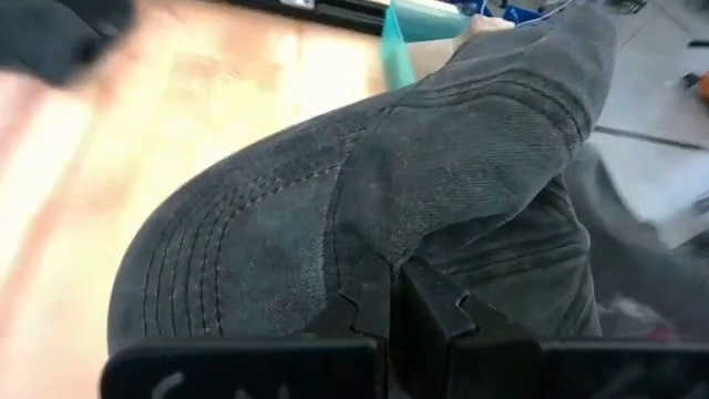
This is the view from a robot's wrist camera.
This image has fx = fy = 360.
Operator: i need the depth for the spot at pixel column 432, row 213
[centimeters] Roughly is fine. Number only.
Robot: 11
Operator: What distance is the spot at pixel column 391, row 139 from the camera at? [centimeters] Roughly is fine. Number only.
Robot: 13
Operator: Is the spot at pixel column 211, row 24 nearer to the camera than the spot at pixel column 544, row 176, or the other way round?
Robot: spot at pixel column 544, row 176
